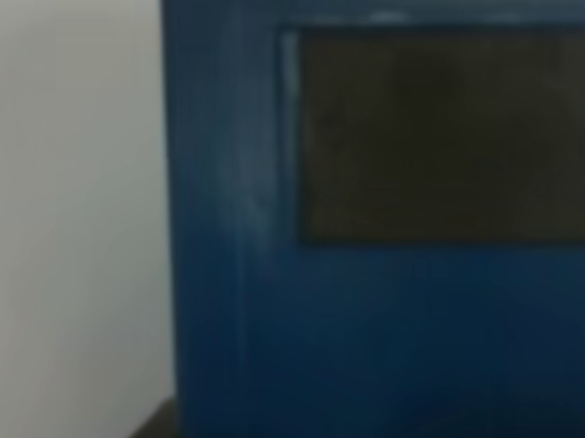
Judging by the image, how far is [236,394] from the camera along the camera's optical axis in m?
0.090

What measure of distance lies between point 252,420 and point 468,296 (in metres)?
0.023

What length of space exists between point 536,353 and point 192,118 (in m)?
0.037

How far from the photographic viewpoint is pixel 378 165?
86mm

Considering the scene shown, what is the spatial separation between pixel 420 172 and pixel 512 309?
1.5cm

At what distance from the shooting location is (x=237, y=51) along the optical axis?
0.282 ft

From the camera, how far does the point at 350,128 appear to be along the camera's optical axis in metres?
0.086

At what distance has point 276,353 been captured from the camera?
89 millimetres

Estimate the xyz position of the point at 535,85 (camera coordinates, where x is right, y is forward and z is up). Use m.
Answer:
(0.021, 0.084, 0.011)

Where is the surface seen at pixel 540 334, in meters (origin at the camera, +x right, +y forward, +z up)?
(0.022, 0.086, -0.010)

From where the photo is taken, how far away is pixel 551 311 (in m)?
0.086

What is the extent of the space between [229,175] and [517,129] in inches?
1.00

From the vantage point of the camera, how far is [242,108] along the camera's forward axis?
3.41 inches

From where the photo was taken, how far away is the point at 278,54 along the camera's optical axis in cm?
8.6

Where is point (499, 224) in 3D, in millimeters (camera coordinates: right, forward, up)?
(18, 85, 0)

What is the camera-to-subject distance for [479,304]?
0.086 m
